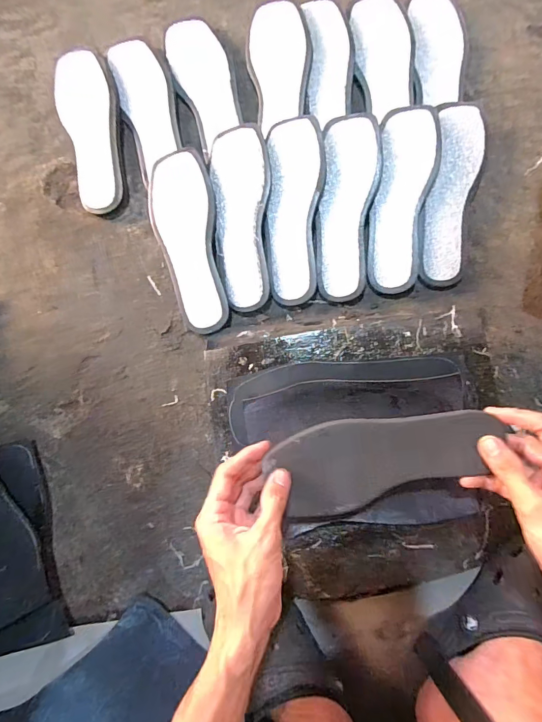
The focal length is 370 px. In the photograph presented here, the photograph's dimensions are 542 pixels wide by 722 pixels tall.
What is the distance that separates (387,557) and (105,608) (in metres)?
0.36

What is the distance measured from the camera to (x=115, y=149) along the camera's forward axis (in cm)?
50.4

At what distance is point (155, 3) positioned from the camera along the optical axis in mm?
525

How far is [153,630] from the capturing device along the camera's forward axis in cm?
47.0

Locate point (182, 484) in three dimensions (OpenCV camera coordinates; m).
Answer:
(-0.117, 0.164, 0.495)

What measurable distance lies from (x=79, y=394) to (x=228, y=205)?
318mm

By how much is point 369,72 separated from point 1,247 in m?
0.56

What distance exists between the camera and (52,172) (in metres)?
0.53

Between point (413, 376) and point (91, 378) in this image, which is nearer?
point (413, 376)

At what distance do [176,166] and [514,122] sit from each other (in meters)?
0.45

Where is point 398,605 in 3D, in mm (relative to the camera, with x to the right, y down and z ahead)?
(147, 283, 432)

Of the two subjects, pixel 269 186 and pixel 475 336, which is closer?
pixel 475 336

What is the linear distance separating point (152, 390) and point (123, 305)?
12.2 cm

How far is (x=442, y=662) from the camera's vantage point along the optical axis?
1.314 feet

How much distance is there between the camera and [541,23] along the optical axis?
499mm

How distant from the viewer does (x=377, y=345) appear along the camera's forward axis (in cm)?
43.9

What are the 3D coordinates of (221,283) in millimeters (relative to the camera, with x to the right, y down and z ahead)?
(-65, -102, 488)

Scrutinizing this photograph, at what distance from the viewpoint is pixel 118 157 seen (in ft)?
1.65

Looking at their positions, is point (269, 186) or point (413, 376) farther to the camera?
point (269, 186)

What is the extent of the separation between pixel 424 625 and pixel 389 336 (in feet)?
1.09

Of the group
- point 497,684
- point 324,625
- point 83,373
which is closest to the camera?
point 497,684

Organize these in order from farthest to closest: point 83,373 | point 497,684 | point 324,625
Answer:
point 83,373, point 324,625, point 497,684

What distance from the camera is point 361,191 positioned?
18.71 inches
